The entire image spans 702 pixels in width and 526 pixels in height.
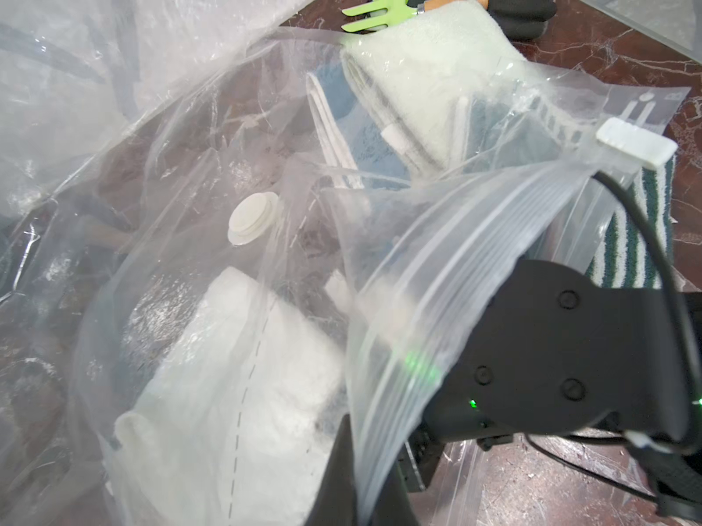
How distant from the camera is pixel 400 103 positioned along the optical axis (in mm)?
289

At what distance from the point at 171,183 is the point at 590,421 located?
1.367 feet

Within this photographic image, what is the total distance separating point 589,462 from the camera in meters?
0.23

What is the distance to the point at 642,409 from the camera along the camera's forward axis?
83 mm

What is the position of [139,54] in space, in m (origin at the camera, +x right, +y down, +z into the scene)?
(-0.258, -0.240, 0.370)

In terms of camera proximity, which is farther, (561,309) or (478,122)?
(478,122)

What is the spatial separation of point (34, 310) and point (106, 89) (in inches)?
9.87

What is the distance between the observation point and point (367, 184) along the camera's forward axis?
29.8 cm

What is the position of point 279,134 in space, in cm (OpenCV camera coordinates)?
(-8.6, -14.7, 36.2)

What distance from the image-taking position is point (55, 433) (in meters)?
0.29

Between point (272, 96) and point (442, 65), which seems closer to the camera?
point (442, 65)

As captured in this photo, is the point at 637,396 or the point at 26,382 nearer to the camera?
the point at 637,396

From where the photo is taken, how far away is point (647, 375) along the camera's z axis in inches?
3.33

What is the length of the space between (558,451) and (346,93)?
1.242 ft

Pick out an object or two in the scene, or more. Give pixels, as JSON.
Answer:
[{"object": "slider clip", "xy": [636, 145]}, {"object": "vacuum bag", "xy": [491, 218]}]

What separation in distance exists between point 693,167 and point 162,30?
0.63 metres

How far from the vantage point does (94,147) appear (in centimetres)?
38.8

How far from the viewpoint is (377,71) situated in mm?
296
